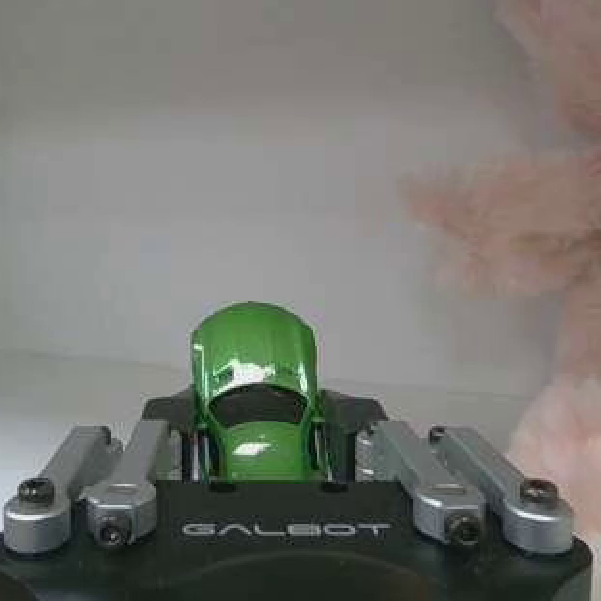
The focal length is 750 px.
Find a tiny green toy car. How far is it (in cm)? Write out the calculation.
Pixel: (256, 352)
Edges: (195, 399), (318, 387)
Apparent span = √((318 − 195)² + (399 − 387)²) = 124 px
Actual span ≈ 3.5 cm
Distance from the camera = focal length × actual span ÷ apparent span = 750 × 3.5 ÷ 124 = 21.2 cm
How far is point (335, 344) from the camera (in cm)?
44.0
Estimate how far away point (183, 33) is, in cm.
42.7
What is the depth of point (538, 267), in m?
0.276
